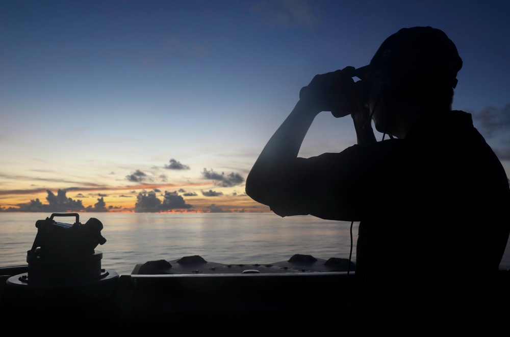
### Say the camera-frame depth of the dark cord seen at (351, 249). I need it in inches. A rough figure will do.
42

